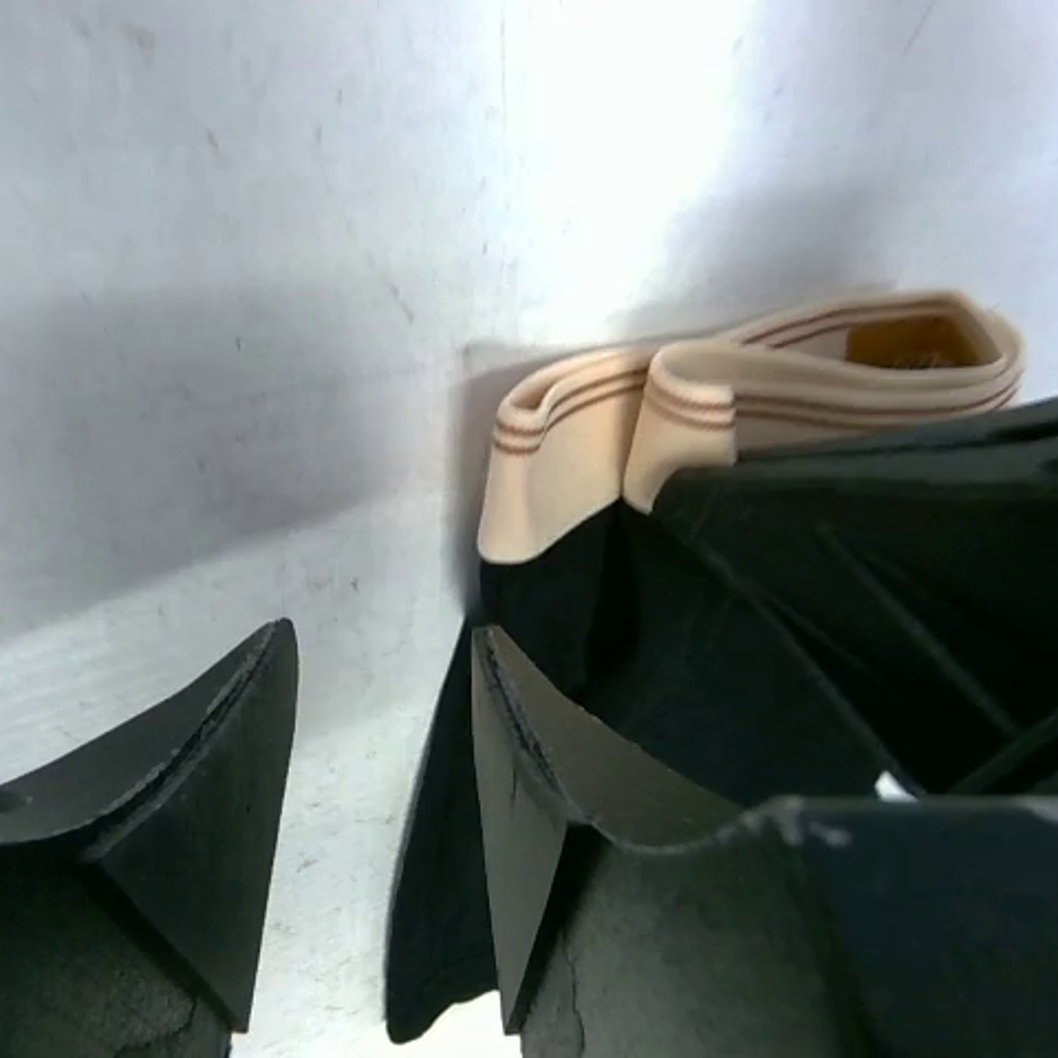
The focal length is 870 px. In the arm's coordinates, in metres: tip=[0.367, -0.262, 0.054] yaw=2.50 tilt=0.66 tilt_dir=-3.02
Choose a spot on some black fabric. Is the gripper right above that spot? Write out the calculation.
Black fabric: at (825, 618)
Spot straight below the gripper: (306, 553)
Error right in the image ≈ 0.080 m
Error up in the image ≈ -0.005 m
Image right, in the arm's axes = (cos(yaw), sin(yaw)) = (cos(2.50), sin(2.50)) = (-0.801, 0.598)
Image up, in the arm's axes = (-sin(yaw), cos(yaw)) = (-0.598, -0.801)
Move = error right * image right + error up * image up = 0.080 * (-0.801, 0.598) + (-0.005) * (-0.598, -0.801) = (-0.061, 0.052) m
Target = tip + move = (0.367, -0.262) + (-0.061, 0.052) = (0.306, -0.210) m
Length of the move = sqrt((-0.061)^2 + 0.052^2) = 0.080 m
Lined up (within 0.02 m)? 0.080 >= 0.02, so no
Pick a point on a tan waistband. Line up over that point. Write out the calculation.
Tan waistband: at (594, 430)
Spot straight below the gripper: (306, 553)
Error right in the image ≈ 0.063 m
Error up in the image ≈ 0.019 m
Image right, in the arm's axes = (cos(yaw), sin(yaw)) = (cos(2.50), sin(2.50)) = (-0.801, 0.598)
Image up, in the arm's axes = (-sin(yaw), cos(yaw)) = (-0.598, -0.801)
Move = error right * image right + error up * image up = 0.063 * (-0.801, 0.598) + 0.019 * (-0.598, -0.801) = (-0.062, 0.022) m
Target = tip + move = (0.367, -0.262) + (-0.062, 0.022) = (0.305, -0.240) m
Length of the move = sqrt((-0.062)^2 + 0.022^2) = 0.066 m
Lined up before the move (within 0.02 m)? 0.066 >= 0.02, so no
